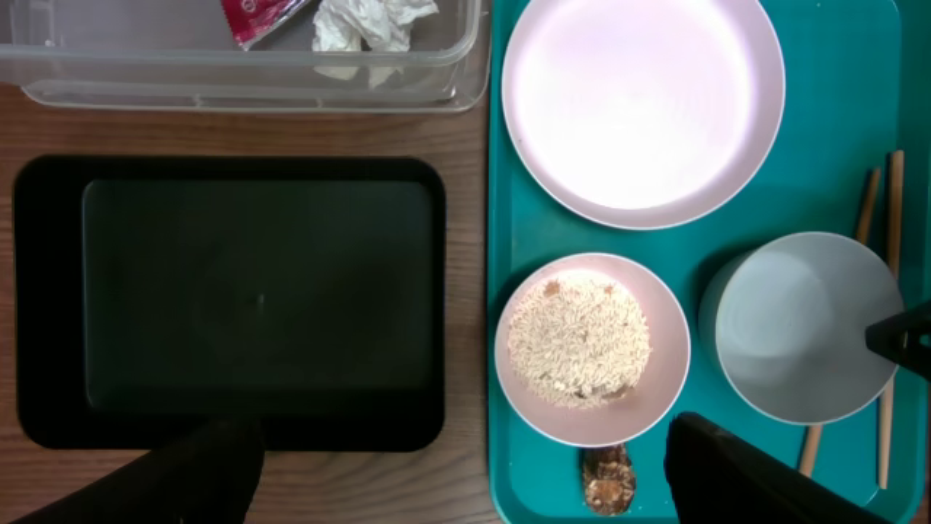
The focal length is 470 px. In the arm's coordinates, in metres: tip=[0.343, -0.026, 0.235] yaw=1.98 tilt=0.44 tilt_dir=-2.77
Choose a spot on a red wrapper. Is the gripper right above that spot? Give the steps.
Red wrapper: at (248, 22)
Going straight down, the gripper lands at: (460, 306)
Offset right in the picture ≈ -0.133 m
Offset up in the picture ≈ 0.180 m
Picture right, in the arm's axes = (cos(yaw), sin(yaw)) = (cos(1.98), sin(1.98)) = (-0.398, 0.917)
Picture up, in the arm's axes = (-sin(yaw), cos(yaw)) = (-0.917, -0.398)
Move = offset right × picture right + offset up × picture up = -0.133 × (-0.398, 0.917) + 0.180 × (-0.917, -0.398) = (-0.112, -0.194) m
Target = tip + move = (0.343, -0.026) + (-0.112, -0.194) = (0.231, -0.220) m
Distance to move = √((-0.112)² + (-0.194)²) = 0.224 m
Lined up (within 0.02 m)? 0.224 ≥ 0.02, so no
